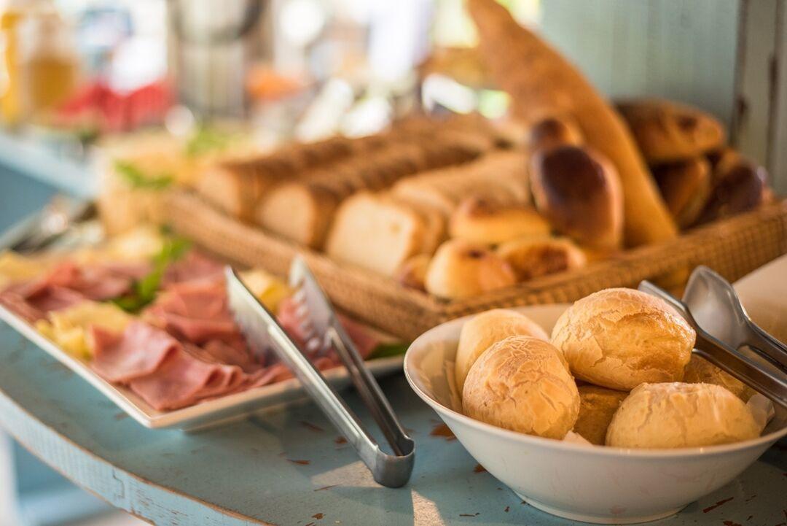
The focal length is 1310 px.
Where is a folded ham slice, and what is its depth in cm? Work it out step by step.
Position in the image: (130, 351)
Edge pixels: (92, 357), (179, 343)
Span in the image = √((179 - 92)² + (357 - 343)²) = 88 px
True span ≈ 6.6 cm
Depth = focal length × true span / span in the image = 1310 × 6.6 / 88 = 98.2 cm
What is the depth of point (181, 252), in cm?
125.7
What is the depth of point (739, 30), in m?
1.32
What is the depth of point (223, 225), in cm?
128.0
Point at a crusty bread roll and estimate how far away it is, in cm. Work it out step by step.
Position in the image: (680, 416)
Edge pixels: (613, 419), (751, 415)
Span in the image = √((751 - 613)² + (419 - 415)²) = 138 px
True span ≈ 7.9 cm
Depth = focal length × true span / span in the image = 1310 × 7.9 / 138 = 75.0 cm
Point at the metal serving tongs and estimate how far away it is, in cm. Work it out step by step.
Position in the image: (315, 380)
Edge pixels: (229, 267), (409, 478)
Span in the image = √((409 - 229)² + (478 - 267)²) = 277 px
True span ≈ 19.2 cm
Depth = focal length × true span / span in the image = 1310 × 19.2 / 277 = 90.8 cm
